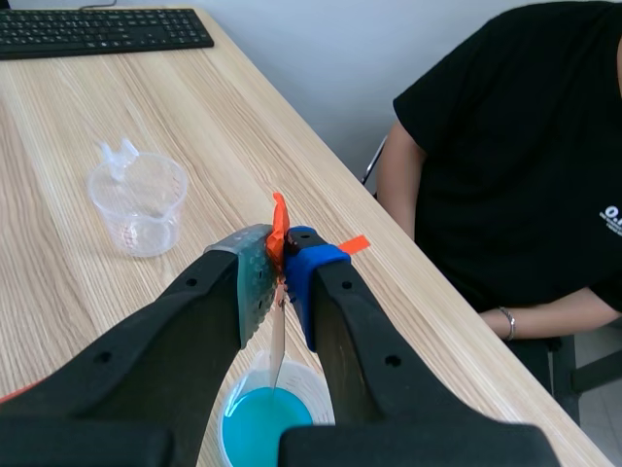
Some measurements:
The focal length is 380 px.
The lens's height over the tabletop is 39.2 centimetres.
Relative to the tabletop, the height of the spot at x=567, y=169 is 11.3 centimetres.
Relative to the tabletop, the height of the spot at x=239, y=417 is 1.5 centimetres.
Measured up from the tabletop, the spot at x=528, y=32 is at 21.9 centimetres.
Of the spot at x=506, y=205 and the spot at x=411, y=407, the spot at x=506, y=205 is lower.
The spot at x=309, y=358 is 0.0 centimetres above the tabletop.
